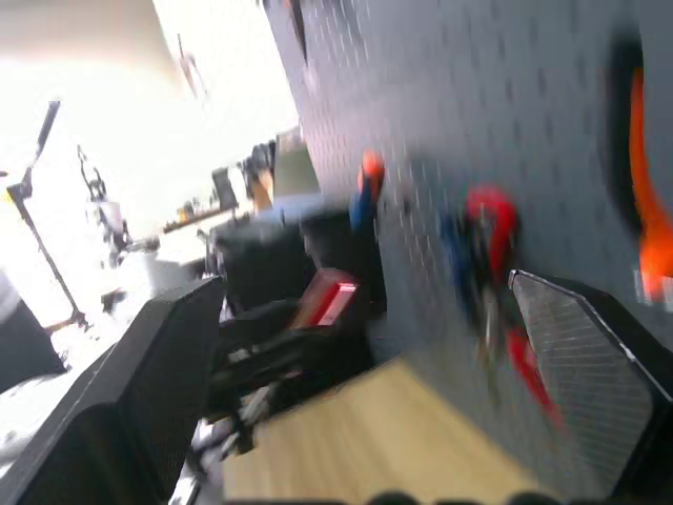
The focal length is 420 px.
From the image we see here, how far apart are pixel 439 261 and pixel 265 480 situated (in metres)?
0.363

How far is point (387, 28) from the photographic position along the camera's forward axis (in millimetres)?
340

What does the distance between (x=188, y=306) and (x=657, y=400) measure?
82 mm

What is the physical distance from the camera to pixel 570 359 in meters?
0.082

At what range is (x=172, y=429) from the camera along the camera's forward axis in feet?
0.241

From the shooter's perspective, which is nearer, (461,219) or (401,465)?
(461,219)

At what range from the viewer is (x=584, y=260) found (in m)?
0.236

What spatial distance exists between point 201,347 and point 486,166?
25.0 centimetres

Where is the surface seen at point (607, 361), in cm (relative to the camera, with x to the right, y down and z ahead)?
(4.7, 1.9, 7.1)

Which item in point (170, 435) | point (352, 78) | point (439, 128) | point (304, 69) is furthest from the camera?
point (304, 69)

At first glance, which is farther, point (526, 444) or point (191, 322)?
point (526, 444)

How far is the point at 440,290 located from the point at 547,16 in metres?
0.275

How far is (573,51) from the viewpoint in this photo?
0.195m

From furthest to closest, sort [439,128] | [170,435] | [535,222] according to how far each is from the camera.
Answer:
[439,128]
[535,222]
[170,435]

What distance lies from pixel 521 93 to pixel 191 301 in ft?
0.742

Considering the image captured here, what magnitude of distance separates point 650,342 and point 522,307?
3.8 cm

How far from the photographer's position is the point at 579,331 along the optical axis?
7.9 centimetres

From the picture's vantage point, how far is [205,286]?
94 mm

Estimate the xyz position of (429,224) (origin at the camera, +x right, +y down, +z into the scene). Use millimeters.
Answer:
(92, -27, 393)

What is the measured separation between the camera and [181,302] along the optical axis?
8.1 centimetres

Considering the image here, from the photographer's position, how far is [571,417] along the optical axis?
0.083m

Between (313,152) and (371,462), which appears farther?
(313,152)

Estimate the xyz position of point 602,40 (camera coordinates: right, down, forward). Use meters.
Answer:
(0.119, -0.093, 0.181)
